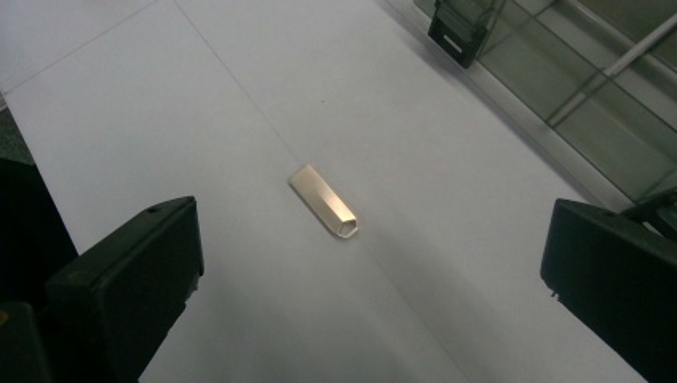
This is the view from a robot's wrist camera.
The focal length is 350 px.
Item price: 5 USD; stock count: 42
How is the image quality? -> The image is a bit soft and grainy, with dim, greyish lighting.
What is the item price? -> 5 USD
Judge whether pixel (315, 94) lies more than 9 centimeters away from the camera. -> Yes
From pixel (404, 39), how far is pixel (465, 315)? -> Around 13.7 centimeters
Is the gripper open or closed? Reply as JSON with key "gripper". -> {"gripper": "open"}
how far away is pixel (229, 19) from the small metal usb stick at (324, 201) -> Around 12.0 centimeters
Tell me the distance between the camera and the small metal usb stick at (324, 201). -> Around 15.6 centimeters
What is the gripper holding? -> The gripper isn't holding anything.
